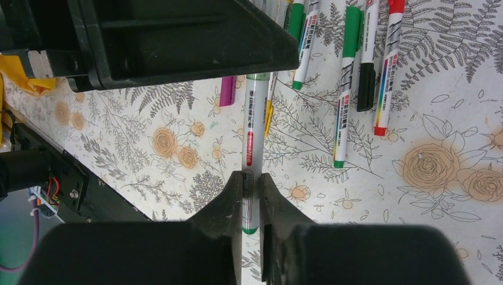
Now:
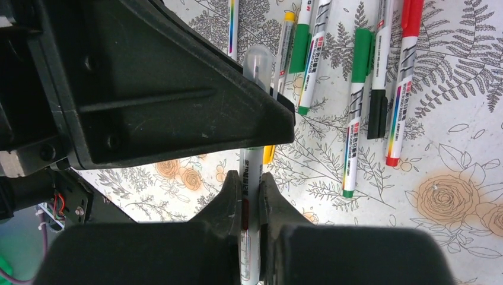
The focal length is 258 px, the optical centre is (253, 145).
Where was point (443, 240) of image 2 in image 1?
[427, 207]
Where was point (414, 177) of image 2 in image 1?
[400, 146]
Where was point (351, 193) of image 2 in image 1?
[341, 163]
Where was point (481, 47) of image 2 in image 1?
[460, 23]
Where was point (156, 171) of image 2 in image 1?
[153, 151]
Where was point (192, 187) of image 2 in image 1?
[188, 166]
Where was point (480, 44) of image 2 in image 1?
[459, 20]
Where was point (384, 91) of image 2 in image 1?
[372, 64]
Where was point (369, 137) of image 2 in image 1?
[358, 109]
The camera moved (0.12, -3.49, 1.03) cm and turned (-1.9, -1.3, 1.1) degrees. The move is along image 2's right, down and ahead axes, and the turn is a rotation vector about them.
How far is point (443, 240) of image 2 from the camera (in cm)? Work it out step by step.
Match in image 1: (427, 207)
Lens distortion: small
With the camera's turn undone = (427, 207) rotated by (1.9, 1.3, -1.1) degrees = (435, 195)
Disparity in y = 195 − 240 = -45 px
Pixels from centre = 195 − 145 = 50 px
Depth = (focal length × move down − pixels from centre × move ahead) / disparity = (258 × (-3.49) − 50 × 1.03) / (-45) = (-900.42 − 51.5) / (-45) = -951.92 / (-45) = 21.2 cm
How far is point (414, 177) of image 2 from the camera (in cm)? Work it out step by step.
Match in image 1: (400, 146)
Lens distortion: small
With the camera's turn undone = (400, 146) rotated by (1.9, 1.3, -1.1) degrees = (408, 134)
Disparity in y = 134 − 177 = -43 px
Pixels from centre = 134 − 145 = -11 px
Depth = (focal length × move down − pixels from centre × move ahead) / disparity = (258 × (-3.49) − (-11) × 1.03) / (-43) = (-900.42 − (-11.33)) / (-43) = -889.09 / (-43) = 20.7 cm
